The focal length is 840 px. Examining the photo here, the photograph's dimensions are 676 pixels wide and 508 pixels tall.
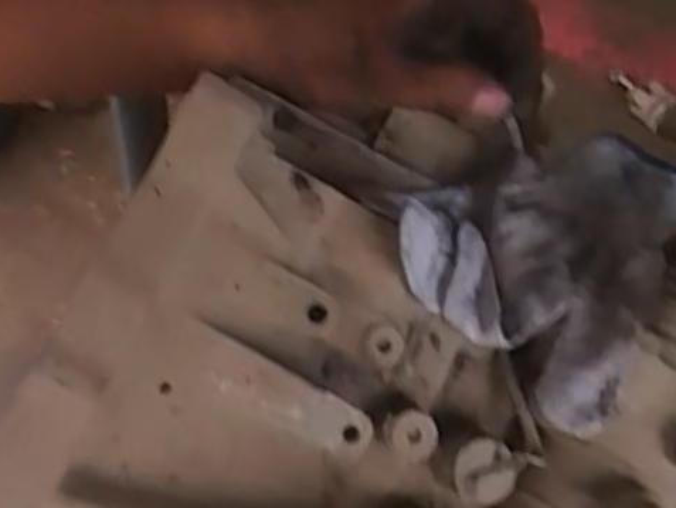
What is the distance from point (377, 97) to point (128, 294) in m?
0.161

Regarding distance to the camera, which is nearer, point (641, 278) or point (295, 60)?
point (641, 278)

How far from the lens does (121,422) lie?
0.295 metres

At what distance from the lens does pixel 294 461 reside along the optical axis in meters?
0.340

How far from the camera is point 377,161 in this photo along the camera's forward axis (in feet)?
1.333

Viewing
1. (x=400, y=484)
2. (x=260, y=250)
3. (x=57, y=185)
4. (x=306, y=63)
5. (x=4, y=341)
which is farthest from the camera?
(x=57, y=185)

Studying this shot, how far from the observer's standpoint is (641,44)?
6.872ft

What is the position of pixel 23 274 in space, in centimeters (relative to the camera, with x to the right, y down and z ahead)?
(-58.8, 3.8, 155.7)

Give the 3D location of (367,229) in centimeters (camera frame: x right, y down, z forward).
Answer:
(1.2, -1.0, 33.5)

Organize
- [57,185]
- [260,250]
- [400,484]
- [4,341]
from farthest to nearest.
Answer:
[57,185], [4,341], [400,484], [260,250]

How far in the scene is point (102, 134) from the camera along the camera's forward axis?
1718 millimetres

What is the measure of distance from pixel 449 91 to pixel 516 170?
0.175ft

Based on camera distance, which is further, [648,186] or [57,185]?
[57,185]

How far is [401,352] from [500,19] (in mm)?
155

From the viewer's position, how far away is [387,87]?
380 mm

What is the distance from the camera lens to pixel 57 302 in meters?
1.538

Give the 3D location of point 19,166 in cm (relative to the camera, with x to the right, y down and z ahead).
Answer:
(-63.5, -17.3, 165.9)

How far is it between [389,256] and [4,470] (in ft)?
0.529

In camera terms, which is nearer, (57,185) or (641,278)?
(641,278)

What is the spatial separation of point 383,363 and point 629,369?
0.323 ft

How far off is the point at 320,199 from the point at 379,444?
0.342 feet

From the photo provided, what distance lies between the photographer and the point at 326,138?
400 millimetres

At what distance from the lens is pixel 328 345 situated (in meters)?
0.350
